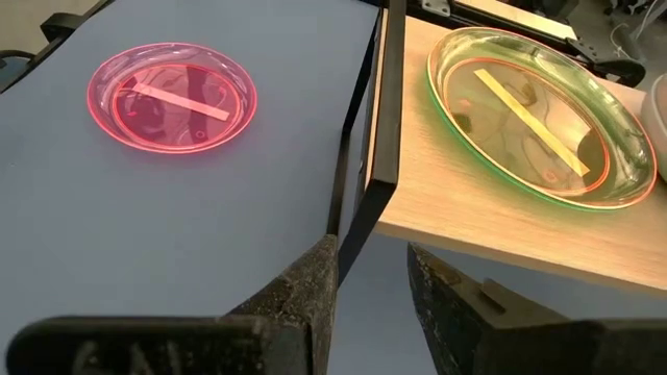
Question: Find: distance between gripper tips and the translucent teal plate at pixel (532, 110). Roughly is fine. Write numbers in words.
Answer: Nineteen centimetres

